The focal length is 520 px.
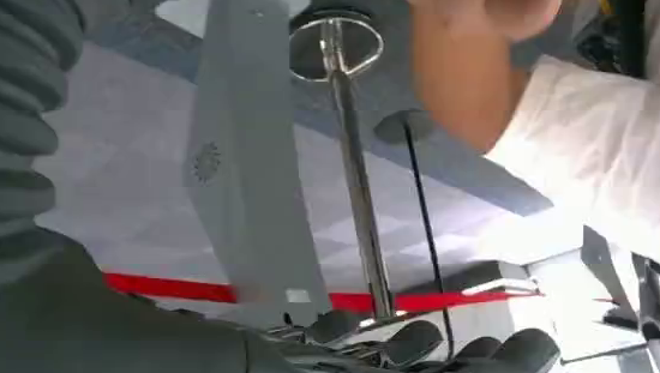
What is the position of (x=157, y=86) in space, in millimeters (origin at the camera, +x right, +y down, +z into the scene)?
(-559, -324, 1836)

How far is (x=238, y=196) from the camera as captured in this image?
114.5 centimetres

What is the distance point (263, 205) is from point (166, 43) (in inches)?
30.13

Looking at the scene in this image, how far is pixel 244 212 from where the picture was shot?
1.119 m

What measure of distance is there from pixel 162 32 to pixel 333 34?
49.1 cm

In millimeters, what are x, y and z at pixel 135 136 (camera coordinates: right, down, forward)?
(-711, -181, 2054)

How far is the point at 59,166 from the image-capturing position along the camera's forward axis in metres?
2.152

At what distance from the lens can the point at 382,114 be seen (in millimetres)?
2136

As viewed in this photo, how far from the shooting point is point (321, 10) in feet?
5.194

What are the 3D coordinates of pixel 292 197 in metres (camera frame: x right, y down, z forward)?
(-0.082, 0.027, 1.218)

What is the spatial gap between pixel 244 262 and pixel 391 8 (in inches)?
36.78

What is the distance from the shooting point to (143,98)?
187.5 centimetres

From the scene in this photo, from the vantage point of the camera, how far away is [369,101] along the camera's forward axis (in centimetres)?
203.8

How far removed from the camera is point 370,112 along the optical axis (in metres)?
2.112

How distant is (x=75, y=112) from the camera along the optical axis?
1874 mm
